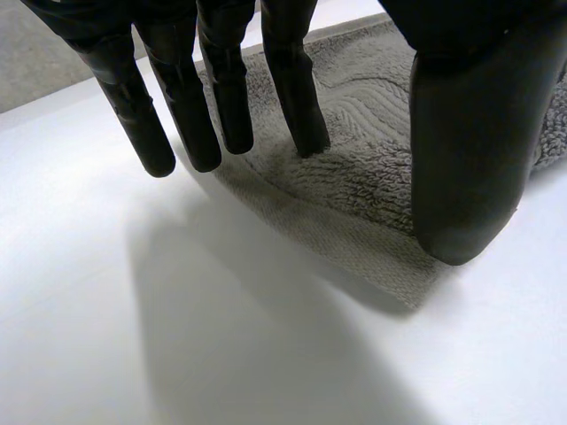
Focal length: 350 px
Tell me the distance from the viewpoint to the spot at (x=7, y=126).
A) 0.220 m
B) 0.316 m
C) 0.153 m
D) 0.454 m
D)
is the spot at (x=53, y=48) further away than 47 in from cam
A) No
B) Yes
A)
